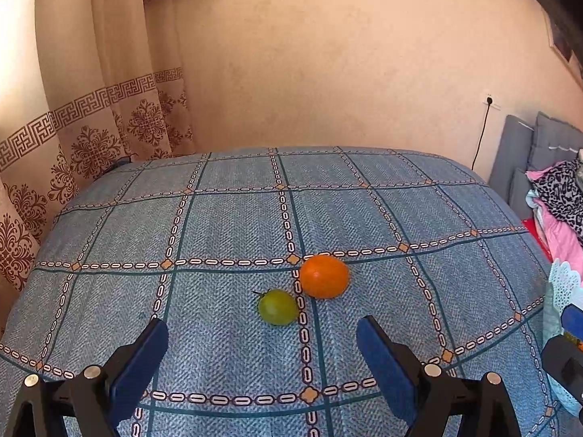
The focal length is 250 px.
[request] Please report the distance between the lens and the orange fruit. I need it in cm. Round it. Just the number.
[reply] 19
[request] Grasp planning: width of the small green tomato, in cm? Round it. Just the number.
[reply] 3
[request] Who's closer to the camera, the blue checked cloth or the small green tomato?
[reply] small green tomato
